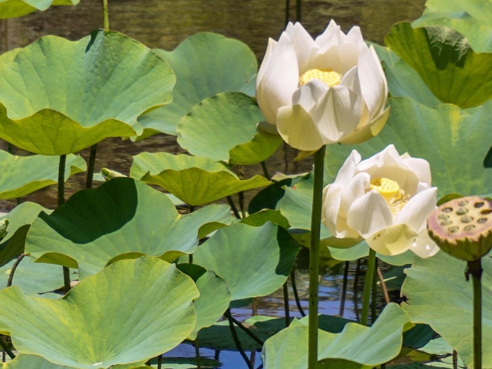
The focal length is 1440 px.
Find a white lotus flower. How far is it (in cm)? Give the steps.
Position in the image: (322, 88)
Edges: (259, 70), (388, 108)
Size in pixels = √((388 − 259)² + (108 − 70)²) = 134 px
Actual size ≈ 17.5 cm
Depth = focal length × actual size / size in pixels = 1440 × 17.5 / 134 = 188.1 cm
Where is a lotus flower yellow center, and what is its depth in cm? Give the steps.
Position in the image: (320, 76)
Edges: (293, 80), (340, 77)
Size in pixels = √((340 − 293)² + (80 − 77)²) = 47 px
Actual size ≈ 6.4 cm
Depth = focal length × actual size / size in pixels = 1440 × 6.4 / 47 = 196.1 cm
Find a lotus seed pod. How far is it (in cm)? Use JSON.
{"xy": [465, 226], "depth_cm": 163.3}
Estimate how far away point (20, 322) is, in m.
2.377
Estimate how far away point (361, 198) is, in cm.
204.4
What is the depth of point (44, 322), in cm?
241.1
